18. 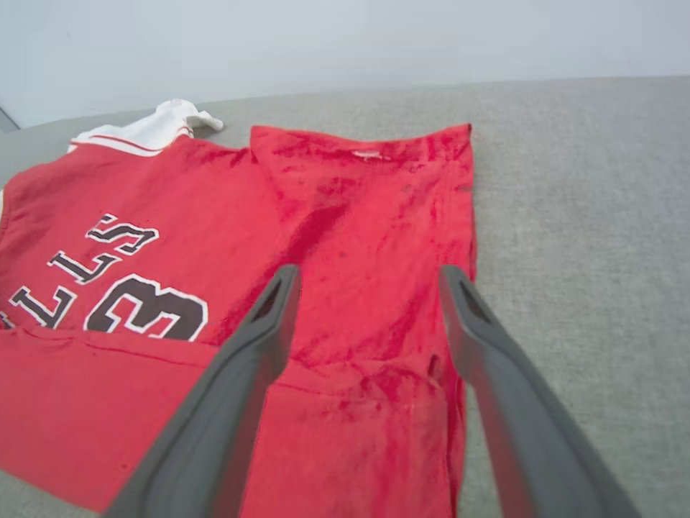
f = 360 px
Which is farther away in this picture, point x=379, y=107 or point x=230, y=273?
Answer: Point x=379, y=107
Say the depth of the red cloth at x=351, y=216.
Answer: 224 millimeters
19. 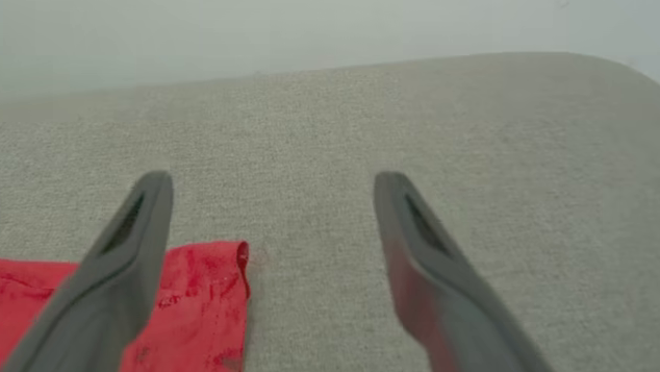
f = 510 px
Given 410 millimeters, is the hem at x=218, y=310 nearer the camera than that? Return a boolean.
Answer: True
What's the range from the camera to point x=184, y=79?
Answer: 599 millimeters
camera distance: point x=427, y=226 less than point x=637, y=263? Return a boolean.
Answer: True
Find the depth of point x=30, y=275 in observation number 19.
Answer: 235 millimeters
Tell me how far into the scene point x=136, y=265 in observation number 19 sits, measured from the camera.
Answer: 79 millimeters
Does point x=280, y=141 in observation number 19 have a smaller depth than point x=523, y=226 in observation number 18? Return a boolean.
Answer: False
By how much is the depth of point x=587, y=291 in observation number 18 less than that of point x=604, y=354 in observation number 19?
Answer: 60 millimeters
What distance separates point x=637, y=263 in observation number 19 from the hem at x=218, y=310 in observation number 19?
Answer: 199 millimeters
